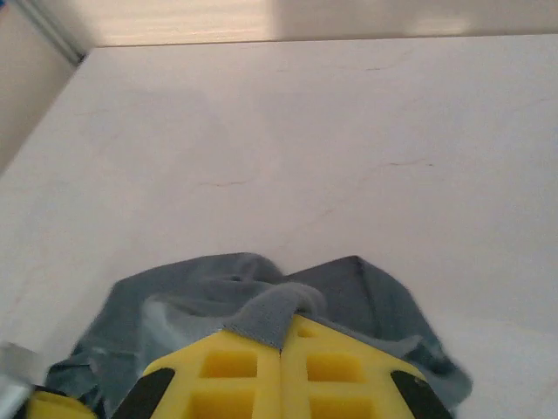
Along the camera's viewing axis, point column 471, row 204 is 0.369 m out.
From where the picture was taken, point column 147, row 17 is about 0.616 m away.
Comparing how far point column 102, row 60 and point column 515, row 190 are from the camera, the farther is point column 102, row 60.
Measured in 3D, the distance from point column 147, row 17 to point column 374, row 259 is 0.581 m.
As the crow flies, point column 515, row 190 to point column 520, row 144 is 0.062 m.
